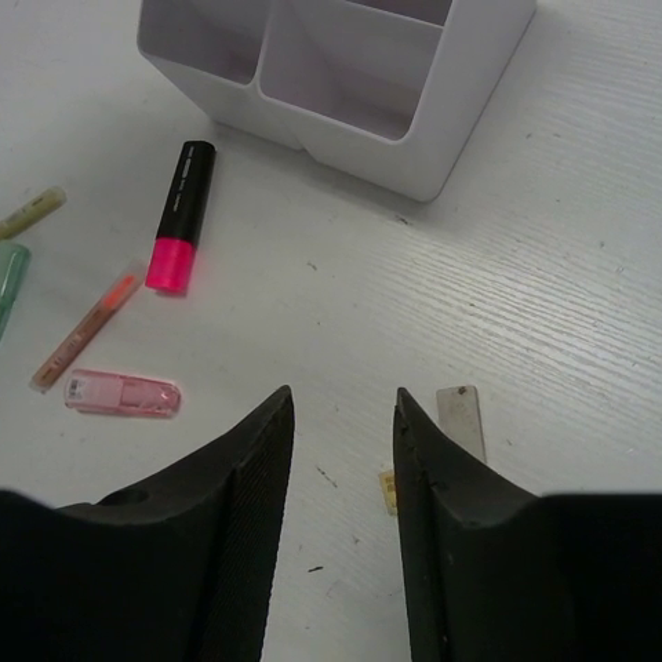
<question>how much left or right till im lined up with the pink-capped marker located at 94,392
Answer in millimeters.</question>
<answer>Left: 172 millimeters.</answer>
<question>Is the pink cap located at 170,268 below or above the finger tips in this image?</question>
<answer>Above.</answer>
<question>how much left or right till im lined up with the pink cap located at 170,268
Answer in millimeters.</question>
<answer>Left: 122 millimeters.</answer>
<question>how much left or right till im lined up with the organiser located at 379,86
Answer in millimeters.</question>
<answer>Right: 13 millimeters.</answer>
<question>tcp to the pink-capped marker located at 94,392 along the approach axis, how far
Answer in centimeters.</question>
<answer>11.2 centimeters.</answer>
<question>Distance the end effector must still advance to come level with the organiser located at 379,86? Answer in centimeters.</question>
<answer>22.5 centimeters.</answer>
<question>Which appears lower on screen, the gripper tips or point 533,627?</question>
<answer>Point 533,627.</answer>
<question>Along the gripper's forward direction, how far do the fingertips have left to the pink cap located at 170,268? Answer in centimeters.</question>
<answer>17.4 centimeters.</answer>
